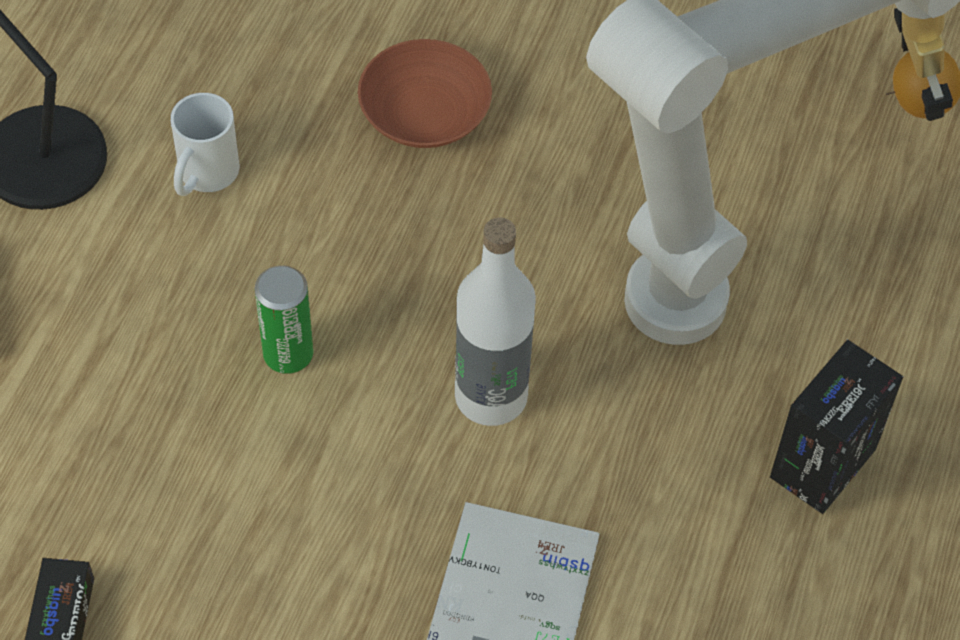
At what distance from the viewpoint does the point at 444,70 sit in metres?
2.42

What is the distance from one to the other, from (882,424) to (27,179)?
95.6 centimetres

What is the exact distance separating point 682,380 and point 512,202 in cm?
28.6

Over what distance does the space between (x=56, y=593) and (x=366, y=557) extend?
30.4cm

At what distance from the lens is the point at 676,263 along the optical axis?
2.14 metres

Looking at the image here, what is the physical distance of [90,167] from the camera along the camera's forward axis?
2335 mm

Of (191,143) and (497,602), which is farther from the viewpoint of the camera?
(191,143)

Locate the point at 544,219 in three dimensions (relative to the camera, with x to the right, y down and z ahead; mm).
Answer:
(71, -110, 2334)

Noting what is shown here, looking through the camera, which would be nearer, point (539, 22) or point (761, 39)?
point (761, 39)

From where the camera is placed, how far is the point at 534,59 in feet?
8.05

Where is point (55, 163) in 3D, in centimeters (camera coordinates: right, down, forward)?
(-46.7, -17.2, 233.7)

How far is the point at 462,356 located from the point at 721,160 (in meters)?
0.45

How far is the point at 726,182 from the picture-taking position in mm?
2366

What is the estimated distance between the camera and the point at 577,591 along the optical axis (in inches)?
82.15

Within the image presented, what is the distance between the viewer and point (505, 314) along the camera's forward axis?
202.8 cm

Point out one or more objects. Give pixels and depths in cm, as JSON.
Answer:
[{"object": "box", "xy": [835, 426], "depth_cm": 203.0}, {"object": "bowl", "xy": [424, 93], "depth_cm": 241.8}]

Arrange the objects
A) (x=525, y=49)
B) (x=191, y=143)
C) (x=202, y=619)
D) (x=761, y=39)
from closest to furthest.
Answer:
(x=761, y=39) < (x=202, y=619) < (x=191, y=143) < (x=525, y=49)

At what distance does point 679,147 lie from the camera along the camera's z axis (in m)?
1.92
